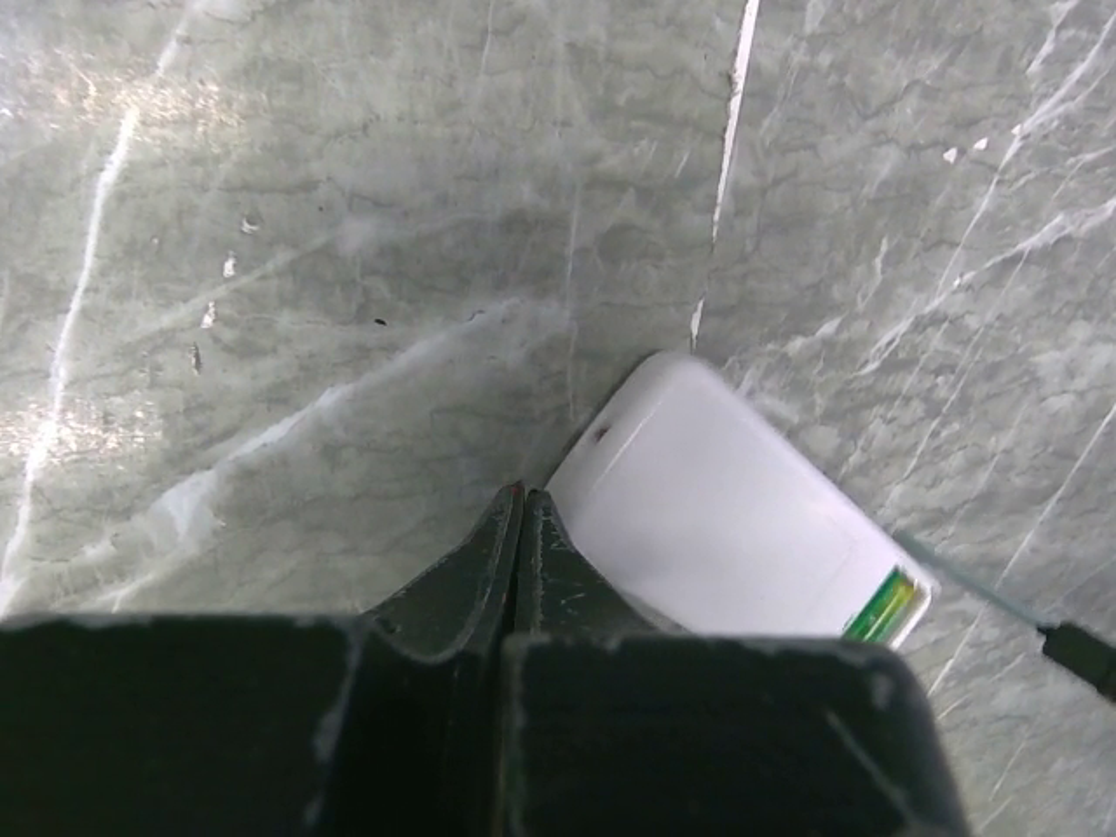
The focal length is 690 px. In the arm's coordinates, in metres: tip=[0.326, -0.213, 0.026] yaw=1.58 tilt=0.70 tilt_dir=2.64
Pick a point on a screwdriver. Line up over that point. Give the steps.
Screwdriver: pixel (1071, 646)
Where the gripper would land: (506, 479)
Gap right in the image: about 0.140 m
Gap up in the image: about -0.047 m
Image right, in the arm's axes = (cos(yaw), sin(yaw)) = (cos(1.58), sin(1.58)) = (-0.009, 1.000)
Image up, in the arm's axes = (-sin(yaw), cos(yaw)) = (-1.000, -0.009)
Move = gap right * image right + gap up * image up = 0.140 * (-0.009, 1.000) + (-0.047) * (-1.000, -0.009) = (0.046, 0.140) m
New position = tip + move = (0.326, -0.213) + (0.046, 0.140) = (0.372, -0.073) m
Length of the move = sqrt(0.046^2 + 0.140^2) = 0.147 m
Lined up before moving (within 0.02 m)? 0.147 >= 0.02, so no
